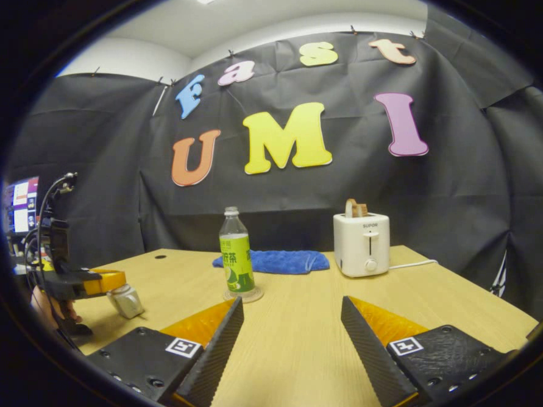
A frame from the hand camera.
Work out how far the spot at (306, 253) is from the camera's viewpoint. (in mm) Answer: Close to 622 mm.
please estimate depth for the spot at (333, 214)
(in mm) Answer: Depth: 636 mm.
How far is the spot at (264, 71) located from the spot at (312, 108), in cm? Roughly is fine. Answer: Looks like 45 cm.
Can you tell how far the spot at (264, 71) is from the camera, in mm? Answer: Its depth is about 817 mm.
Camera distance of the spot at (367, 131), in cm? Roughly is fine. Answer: Roughly 58 cm from the viewpoint.
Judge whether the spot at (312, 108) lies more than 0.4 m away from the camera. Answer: Yes.
